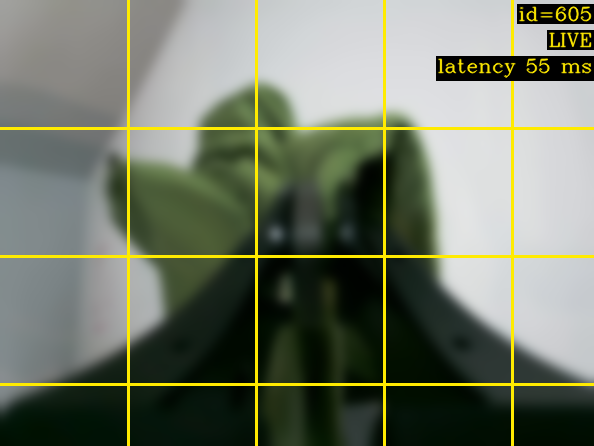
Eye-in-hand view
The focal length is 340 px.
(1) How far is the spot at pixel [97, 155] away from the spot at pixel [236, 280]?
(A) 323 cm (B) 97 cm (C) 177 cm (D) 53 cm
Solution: B
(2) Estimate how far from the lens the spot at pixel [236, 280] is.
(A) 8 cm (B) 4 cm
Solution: A
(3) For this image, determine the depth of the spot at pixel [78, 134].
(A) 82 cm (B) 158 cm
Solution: A
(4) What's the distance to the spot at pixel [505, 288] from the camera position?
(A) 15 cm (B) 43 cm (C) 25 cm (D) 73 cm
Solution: A
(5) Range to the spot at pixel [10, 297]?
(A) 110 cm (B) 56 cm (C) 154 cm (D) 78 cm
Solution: D
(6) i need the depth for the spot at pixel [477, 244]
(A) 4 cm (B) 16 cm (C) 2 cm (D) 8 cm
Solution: B
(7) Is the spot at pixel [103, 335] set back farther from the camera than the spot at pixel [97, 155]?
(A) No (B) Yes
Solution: A
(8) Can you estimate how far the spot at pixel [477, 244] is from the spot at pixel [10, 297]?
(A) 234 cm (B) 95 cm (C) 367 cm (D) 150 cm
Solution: B
